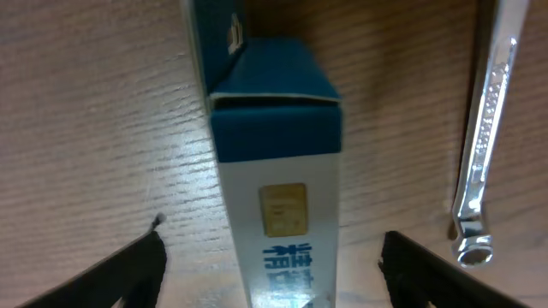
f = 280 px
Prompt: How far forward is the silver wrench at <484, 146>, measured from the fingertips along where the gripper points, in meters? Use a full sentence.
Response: The silver wrench at <484, 146> lies ahead of the gripper tips, along the gripper axis, by 0.039 m.

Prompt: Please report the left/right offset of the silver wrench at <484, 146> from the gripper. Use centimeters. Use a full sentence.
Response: Laterally, the silver wrench at <484, 146> lies away from the gripper tips by 9.3 cm to the right.

